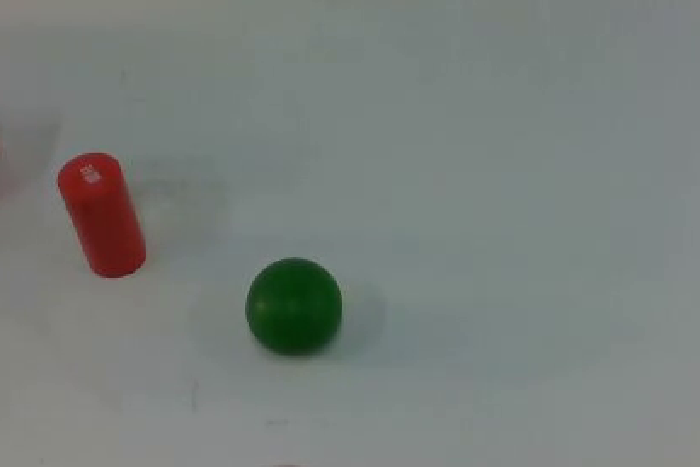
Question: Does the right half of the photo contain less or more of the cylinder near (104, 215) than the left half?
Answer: Less.

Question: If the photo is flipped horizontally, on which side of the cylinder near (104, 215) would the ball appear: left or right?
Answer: Left.

